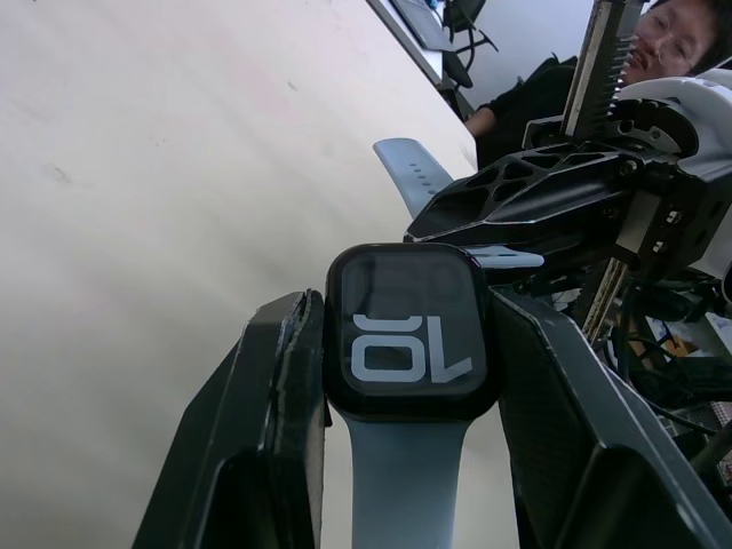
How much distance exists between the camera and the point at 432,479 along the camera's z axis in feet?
0.283

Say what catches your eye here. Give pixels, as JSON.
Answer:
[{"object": "person", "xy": [674, 34]}]

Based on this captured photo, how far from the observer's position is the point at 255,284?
0.186m

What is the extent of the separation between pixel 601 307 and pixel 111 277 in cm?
16.2

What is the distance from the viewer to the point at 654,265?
128 millimetres

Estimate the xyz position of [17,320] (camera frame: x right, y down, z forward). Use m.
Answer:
(-0.092, 0.012, 0.118)

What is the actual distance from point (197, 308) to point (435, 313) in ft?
0.332

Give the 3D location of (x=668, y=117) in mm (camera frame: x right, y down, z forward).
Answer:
(94, -49, 139)

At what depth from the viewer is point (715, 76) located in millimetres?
157

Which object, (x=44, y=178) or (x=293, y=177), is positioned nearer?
(x=44, y=178)

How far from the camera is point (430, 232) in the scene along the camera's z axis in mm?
106

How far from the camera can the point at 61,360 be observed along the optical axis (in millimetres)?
121

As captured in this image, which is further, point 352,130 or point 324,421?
point 352,130

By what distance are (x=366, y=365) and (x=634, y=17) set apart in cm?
12.6

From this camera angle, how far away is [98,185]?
153mm

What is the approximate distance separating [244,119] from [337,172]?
66 mm

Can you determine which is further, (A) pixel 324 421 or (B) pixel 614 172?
(B) pixel 614 172

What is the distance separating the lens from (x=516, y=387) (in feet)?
0.263
